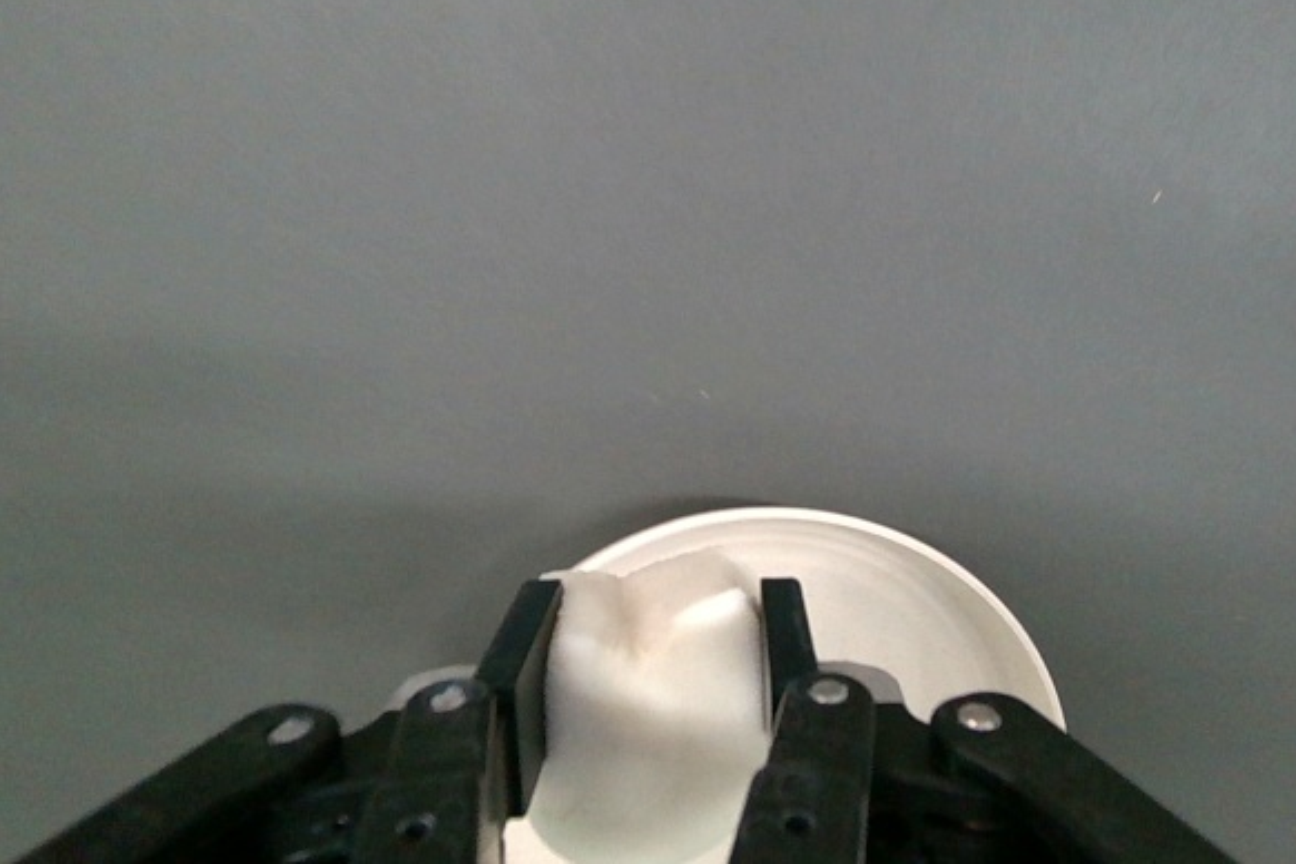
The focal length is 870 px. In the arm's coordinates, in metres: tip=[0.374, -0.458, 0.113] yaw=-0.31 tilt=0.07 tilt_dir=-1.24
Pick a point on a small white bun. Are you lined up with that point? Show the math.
Small white bun: pixel (649, 684)
Where the gripper would land: (663, 665)
Error right in the image ≈ -0.001 m
Error up in the image ≈ 0.008 m, after correcting for the viewing angle (in raw pixels, the point is below the landing spot)
Image right, in the arm's axes = (cos(yaw), sin(yaw)) = (cos(-0.31), sin(-0.31)) = (0.952, -0.305)
Image up, in the arm's axes = (-sin(yaw), cos(yaw)) = (0.305, 0.952)
Move = error right × image right + error up × image up = -0.001 × (0.952, -0.305) + 0.008 × (0.305, 0.952) = (0.001, 0.008) m
New position = tip + move = (0.374, -0.458) + (0.001, 0.008) = (0.375, -0.450) m
Distance to move = √(0.001² + 0.008²) = 0.008 m
Lined up (within 0.02 m)? 0.008 < 0.02, so yes
